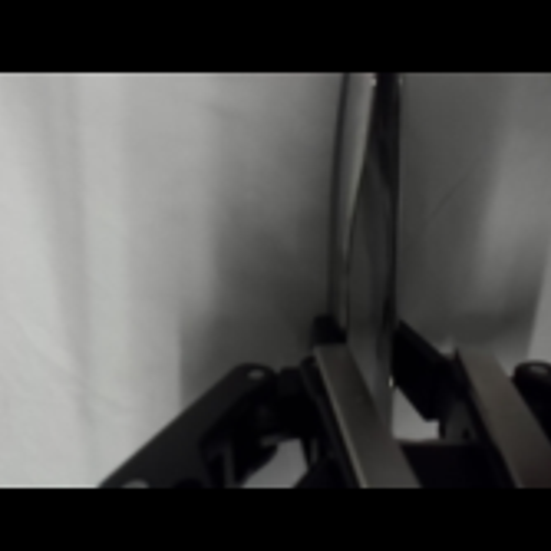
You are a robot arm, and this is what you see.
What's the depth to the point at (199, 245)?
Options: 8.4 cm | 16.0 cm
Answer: 16.0 cm
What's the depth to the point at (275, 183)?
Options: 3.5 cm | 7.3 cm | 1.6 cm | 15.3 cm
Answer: 15.3 cm
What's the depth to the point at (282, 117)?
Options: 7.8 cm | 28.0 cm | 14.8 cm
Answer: 14.8 cm
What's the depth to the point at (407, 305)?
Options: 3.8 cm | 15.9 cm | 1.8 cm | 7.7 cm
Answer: 15.9 cm
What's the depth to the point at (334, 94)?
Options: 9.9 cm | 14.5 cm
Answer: 14.5 cm
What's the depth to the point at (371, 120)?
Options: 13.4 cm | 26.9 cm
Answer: 13.4 cm
